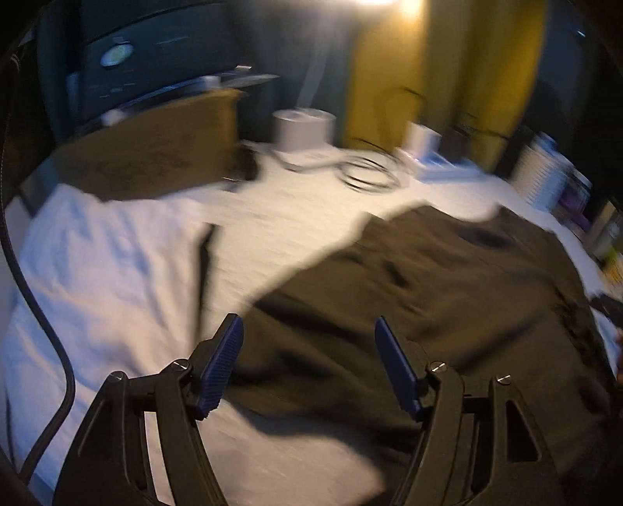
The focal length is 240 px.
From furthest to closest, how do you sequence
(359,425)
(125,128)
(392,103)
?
(392,103) → (125,128) → (359,425)

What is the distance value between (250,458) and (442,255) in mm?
275

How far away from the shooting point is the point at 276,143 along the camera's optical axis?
1.186ft

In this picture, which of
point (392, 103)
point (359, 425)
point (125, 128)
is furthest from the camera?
point (392, 103)

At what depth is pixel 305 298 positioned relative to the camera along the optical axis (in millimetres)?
188

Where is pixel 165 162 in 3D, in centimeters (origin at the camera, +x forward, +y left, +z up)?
(25.3, 18.8, 12.5)

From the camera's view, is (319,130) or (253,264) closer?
(253,264)

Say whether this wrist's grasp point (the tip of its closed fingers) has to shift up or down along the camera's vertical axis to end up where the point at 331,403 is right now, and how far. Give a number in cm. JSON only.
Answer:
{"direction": "down", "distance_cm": 6.6}

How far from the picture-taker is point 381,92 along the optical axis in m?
0.313

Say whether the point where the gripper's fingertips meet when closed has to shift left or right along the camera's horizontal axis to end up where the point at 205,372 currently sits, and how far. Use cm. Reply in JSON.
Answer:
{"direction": "left", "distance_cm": 3.6}

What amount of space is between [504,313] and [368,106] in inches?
14.71

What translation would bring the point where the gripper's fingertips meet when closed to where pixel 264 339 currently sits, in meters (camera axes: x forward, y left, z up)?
(0.031, 0.032, -0.023)

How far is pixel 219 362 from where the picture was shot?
8.1cm

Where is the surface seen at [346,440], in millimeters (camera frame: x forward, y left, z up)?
(135, -27, -132)

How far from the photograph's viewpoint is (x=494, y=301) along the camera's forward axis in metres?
0.207

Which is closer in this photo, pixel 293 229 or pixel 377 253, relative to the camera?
pixel 377 253

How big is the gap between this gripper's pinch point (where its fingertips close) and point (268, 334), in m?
0.049

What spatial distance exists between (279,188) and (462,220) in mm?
259

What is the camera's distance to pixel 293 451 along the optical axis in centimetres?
12.9

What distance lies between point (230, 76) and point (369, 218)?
260 millimetres

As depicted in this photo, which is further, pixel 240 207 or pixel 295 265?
pixel 240 207

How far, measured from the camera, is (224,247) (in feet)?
0.791

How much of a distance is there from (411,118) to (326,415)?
438 millimetres

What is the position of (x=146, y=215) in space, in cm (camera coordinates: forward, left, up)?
(21.1, 17.3, 4.5)

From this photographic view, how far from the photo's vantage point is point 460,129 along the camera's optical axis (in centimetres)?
32.8

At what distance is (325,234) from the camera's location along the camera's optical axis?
263 millimetres

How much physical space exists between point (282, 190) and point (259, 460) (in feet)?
0.983
